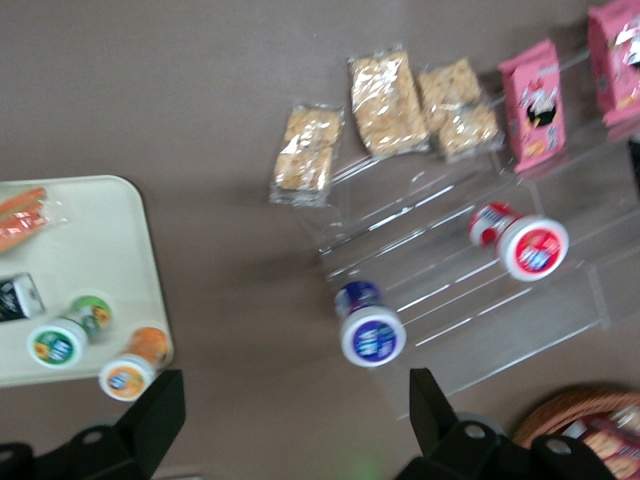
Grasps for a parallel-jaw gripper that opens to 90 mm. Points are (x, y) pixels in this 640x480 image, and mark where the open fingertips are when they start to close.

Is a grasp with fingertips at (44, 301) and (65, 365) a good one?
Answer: Yes

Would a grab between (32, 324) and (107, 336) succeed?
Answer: Yes

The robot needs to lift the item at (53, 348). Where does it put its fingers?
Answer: [[42, 311], [96, 352]]

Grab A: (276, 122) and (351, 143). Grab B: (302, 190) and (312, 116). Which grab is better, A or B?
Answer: A

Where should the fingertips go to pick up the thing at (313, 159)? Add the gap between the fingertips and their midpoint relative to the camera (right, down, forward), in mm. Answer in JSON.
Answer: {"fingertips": [[272, 142], [341, 164]], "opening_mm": 83, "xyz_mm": [-20, -101, 447]}

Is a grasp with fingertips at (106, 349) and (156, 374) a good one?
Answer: Yes

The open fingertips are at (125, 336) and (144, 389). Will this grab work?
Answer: Yes

